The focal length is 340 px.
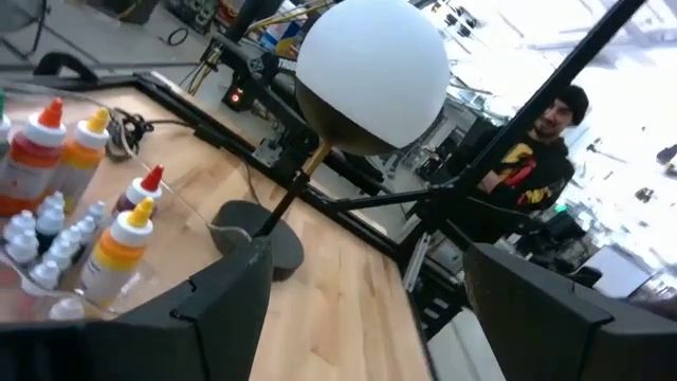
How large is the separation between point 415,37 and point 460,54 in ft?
14.854

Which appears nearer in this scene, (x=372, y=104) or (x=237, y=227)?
(x=372, y=104)

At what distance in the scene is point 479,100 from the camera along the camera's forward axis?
4.163 metres

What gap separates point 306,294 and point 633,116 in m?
4.880

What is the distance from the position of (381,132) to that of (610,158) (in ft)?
15.137

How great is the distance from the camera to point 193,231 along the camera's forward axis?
40.6cm

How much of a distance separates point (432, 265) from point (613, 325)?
880 mm

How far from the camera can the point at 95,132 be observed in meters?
0.331

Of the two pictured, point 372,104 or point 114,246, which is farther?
point 372,104

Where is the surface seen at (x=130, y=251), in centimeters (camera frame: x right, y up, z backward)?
(-17.1, -4.7, -27.6)

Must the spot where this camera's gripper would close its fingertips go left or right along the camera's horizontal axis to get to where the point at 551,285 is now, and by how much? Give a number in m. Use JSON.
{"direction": "right", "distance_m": 0.037}

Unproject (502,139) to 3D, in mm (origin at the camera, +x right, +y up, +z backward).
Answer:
(357, 121, -753)

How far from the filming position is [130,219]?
0.896ft

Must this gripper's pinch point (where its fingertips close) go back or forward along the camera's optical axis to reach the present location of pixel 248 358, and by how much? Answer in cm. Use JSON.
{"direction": "back", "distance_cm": 2.4}

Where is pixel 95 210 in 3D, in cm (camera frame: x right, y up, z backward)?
(-23.8, -1.6, -32.9)

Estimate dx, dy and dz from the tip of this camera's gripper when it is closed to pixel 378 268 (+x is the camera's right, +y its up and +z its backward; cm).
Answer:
(5.8, -11.8, -52.3)

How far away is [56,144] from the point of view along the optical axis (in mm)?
312

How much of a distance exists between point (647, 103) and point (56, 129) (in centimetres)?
515.9

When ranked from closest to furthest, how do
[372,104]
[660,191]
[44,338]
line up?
[44,338]
[372,104]
[660,191]

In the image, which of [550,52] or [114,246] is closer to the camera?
[114,246]

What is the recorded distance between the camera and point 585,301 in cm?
6.8

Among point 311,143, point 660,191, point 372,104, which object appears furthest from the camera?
point 660,191

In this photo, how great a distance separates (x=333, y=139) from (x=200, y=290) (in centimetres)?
39.5

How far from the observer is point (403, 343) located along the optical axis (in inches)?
19.73

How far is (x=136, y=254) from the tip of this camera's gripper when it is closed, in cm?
25.0

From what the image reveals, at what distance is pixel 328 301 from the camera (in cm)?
46.5

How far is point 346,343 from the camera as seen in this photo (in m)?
0.426
